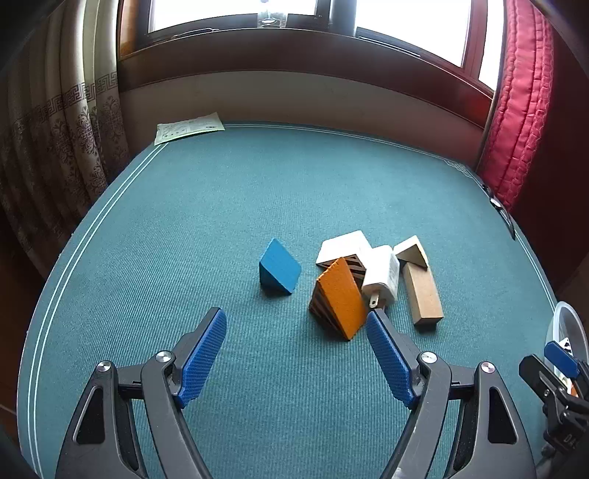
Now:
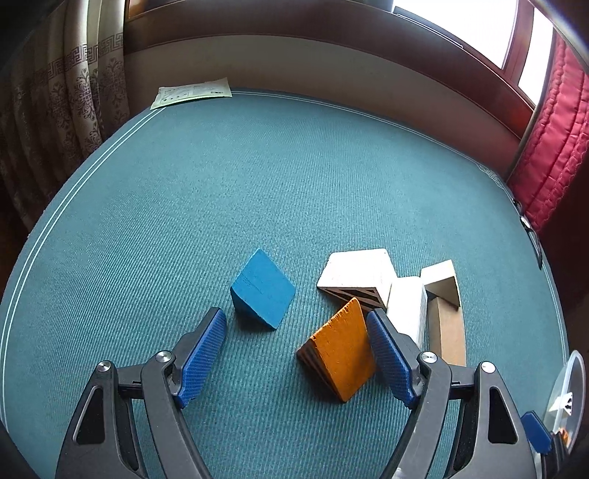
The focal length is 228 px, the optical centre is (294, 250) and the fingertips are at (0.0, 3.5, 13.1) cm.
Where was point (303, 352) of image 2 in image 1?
[313, 301]
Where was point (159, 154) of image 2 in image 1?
[175, 182]
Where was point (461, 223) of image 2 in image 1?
[429, 210]
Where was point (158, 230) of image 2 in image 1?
[191, 238]
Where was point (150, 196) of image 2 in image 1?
[178, 215]
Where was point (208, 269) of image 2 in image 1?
[236, 260]
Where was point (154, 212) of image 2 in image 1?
[184, 226]
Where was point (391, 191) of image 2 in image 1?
[365, 193]
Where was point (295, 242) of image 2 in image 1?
[296, 237]
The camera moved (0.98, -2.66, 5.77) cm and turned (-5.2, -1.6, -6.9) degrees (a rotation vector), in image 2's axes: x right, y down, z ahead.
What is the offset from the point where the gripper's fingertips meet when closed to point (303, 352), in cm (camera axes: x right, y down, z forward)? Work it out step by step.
Match in image 1: (313, 301)
Lens distortion: too large to triangulate
Depth by eye: about 10.4 cm
Right of the camera: about 0.4 cm
Down from the camera: about 5.0 cm
Offset = (right, down, depth) - fingertips = (0.4, 5.0, 10.4) - (0.0, 3.5, 13.1) = (0.4, 1.5, -2.7) cm
Is that point where the fingertips would close? maybe
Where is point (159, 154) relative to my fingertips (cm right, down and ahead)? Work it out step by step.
Match in image 1: (175, 182)
Lens distortion: too large to triangulate
Depth by eye: about 19.9 cm
Right of the camera: about -14.6 cm
Down from the camera: about -10.3 cm
Offset = (right, down, depth) - fingertips = (-14.6, -10.3, 19.9) - (0.0, 3.5, 13.1) = (-14.6, -13.8, 6.8) cm
Is that point where the fingertips would close? no
